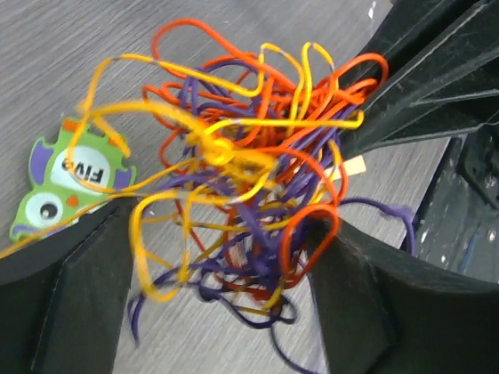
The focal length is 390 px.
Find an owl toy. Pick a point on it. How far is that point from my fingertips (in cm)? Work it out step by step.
Where the fingertips would meet: pixel (219, 208), depth: about 14.9 cm
Owl toy: pixel (59, 198), depth: about 19.5 cm
Ahead = object depth - fingertip depth = 19.5 - 14.9 = 4.6 cm
Right of the fingertips: about -8.3 cm
Down from the fingertips: about 0.0 cm
Distance = sqrt(ahead^2 + right^2 + down^2) = sqrt(4.6^2 + (-8.3)^2 + 0.0^2) = 9.5 cm
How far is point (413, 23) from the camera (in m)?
0.126
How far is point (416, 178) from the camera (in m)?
0.355
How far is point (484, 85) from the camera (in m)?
0.142
